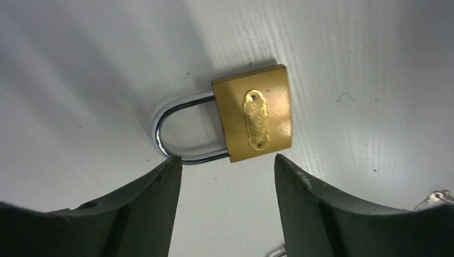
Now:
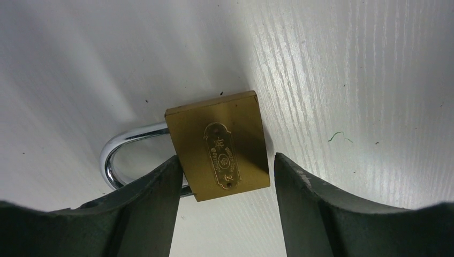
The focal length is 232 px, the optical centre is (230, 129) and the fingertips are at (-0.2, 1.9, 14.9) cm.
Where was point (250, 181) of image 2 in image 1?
[276, 143]
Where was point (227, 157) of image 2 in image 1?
[261, 120]
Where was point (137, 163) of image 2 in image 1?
[182, 129]
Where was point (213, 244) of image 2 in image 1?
[242, 202]
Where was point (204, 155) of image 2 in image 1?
[242, 118]
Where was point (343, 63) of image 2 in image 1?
[349, 32]
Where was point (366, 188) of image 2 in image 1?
[367, 143]
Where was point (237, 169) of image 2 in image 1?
[267, 131]
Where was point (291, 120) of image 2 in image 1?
[306, 85]
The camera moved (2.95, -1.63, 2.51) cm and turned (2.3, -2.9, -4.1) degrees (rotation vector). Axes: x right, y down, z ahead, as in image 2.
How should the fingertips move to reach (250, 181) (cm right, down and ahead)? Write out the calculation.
In image 1: (276, 143)
Lens distortion: small
Without the rotation = (276, 143) rotated by (-2.3, 2.9, 4.1) degrees = (287, 156)
Parallax in x = 287 − 250 = 37 px
Pixels from centre = 287 − 230 = 57 px
Depth = (focal length × move right − pixels from centre × move ahead) ÷ parallax = (232 × 2.95 − 57 × 2.51) ÷ 37 = (684.4 − 143.07) ÷ 37 = 541.33 ÷ 37 = 14.6 cm
Right of the camera = (x − centre x) × depth ÷ focal length = (250 − 230) × 14.6 ÷ 232 = 1.3 cm
Down from the camera = (y − centre y) × depth ÷ focal length = (181 − 129) × 14.6 ÷ 232 = 3.3 cm
From the fingertips = (right, down, depth) − fingertips = (1.3, 3.3, 14.6) − (-0.2, 1.9, 14.9) = (1.5, 1.4, -0.3) cm
Would the fingertips close on that exact spot? yes
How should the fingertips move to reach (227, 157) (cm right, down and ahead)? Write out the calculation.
In image 1: (261, 120)
Lens distortion: small
Without the rotation = (261, 120) rotated by (-2.3, 2.9, 4.1) degrees = (273, 132)
Parallax in x = 273 − 227 = 46 px
Pixels from centre = 273 − 230 = 43 px
Depth = (focal length × move right − pixels from centre × move ahead) ÷ parallax = (232 × 2.95 − 43 × 2.51) ÷ 46 = (684.4 − 107.93) ÷ 46 = 576.47 ÷ 46 = 12.5 cm
Right of the camera = (x − centre x) × depth ÷ focal length = (227 − 230) × 12.5 ÷ 232 = -0.2 cm
Down from the camera = (y − centre y) × depth ÷ focal length = (157 − 129) × 12.5 ÷ 232 = 1.5 cm
From the fingertips = (right, down, depth) − fingertips = (-0.2, 1.5, 12.5) − (-0.2, 1.9, 14.9) = (0.0, -0.4, -2.4) cm
Would the fingertips close on that exact spot? no
